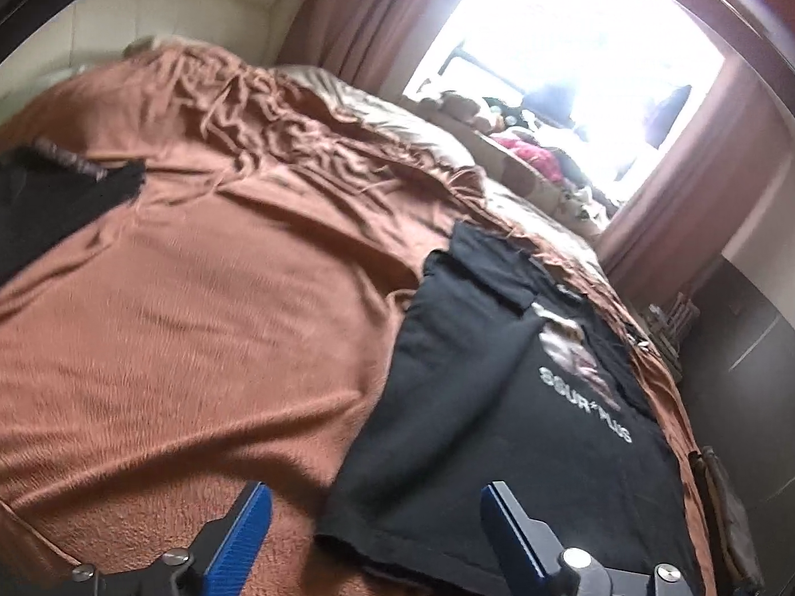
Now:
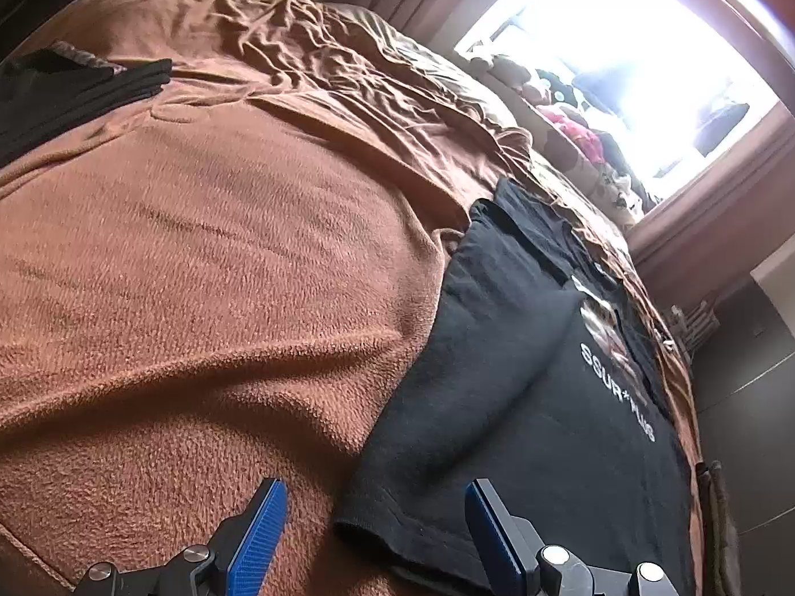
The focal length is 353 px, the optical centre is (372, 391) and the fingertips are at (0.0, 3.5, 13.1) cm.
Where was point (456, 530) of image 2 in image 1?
[415, 538]
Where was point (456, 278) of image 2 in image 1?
[409, 335]
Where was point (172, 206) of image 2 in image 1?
[169, 309]
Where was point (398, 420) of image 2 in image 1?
[360, 458]
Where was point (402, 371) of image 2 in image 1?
[361, 423]
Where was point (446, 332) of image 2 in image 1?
[398, 386]
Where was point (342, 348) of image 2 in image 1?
[313, 412]
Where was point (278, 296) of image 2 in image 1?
[261, 376]
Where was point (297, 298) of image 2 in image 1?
[275, 376]
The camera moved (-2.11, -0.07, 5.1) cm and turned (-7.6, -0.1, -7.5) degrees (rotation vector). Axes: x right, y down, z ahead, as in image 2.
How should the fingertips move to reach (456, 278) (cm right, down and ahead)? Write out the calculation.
Same point in image 1: (409, 335)
Lens distortion: too large to triangulate
Depth ≈ 24.6 cm
Right of the camera ≈ 6.2 cm
Down from the camera ≈ -8.4 cm
Offset = (right, down, depth) − fingertips = (6.2, -8.4, 24.6) − (0.0, 3.5, 13.1) = (6.2, -11.9, 11.5) cm
Is that point where the fingertips would close? no
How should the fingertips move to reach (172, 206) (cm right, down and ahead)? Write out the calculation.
Same point in image 1: (169, 309)
Lens distortion: too large to triangulate
Depth ≈ 15.0 cm
Right of the camera ≈ -10.9 cm
Down from the camera ≈ -10.2 cm
Offset = (right, down, depth) − fingertips = (-10.9, -10.2, 15.0) − (0.0, 3.5, 13.1) = (-10.9, -13.7, 1.9) cm
Is that point where the fingertips would close? no
